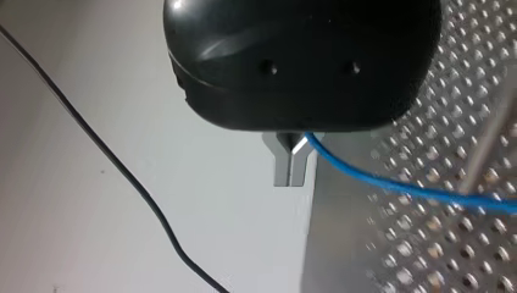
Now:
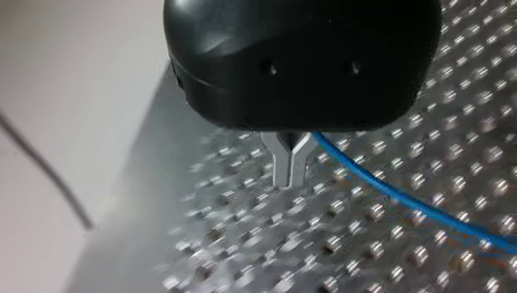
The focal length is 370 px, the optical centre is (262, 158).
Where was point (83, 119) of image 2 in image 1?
[251, 246]
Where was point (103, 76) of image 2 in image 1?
[256, 198]
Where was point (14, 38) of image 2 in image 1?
[160, 153]
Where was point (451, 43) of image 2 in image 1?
out of view
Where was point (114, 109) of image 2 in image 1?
[276, 236]
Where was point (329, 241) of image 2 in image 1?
out of view
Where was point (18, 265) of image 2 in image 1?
out of view
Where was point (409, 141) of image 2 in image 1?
out of view
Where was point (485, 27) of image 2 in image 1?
out of view
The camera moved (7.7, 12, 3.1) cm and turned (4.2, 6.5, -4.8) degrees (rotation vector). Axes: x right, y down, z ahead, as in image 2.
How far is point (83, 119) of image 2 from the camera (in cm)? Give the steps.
Match in image 1: (251, 246)
Lens distortion: small
Corrected for the turn = (251, 246) rotated by (-4.2, -6.5, 4.8) degrees = (199, 273)
Shift in y = 273 - 119 = 154 px
Pixels from centre = 273 - 158 = 115 px
Depth = (focal length × move down - pixels from centre × move ahead) / shift = (370 × 12 - 115 × 3.1) / 154 = (4440 - 356.5) / 154 = 4083.5 / 154 = 26.5 cm
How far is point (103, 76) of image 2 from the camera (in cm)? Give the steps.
Match in image 1: (256, 198)
Lens distortion: small
Corrected for the turn = (256, 198) rotated by (-4.2, -6.5, 4.8) degrees = (209, 224)
Shift in y = 224 - 76 = 148 px
Pixels from centre = 224 - 158 = 66 px
Depth = (focal length × move down - pixels from centre × move ahead) / shift = (370 × 12 - 66 × 3.1) / 148 = (4440 - 204.6) / 148 = 4235.4 / 148 = 28.6 cm
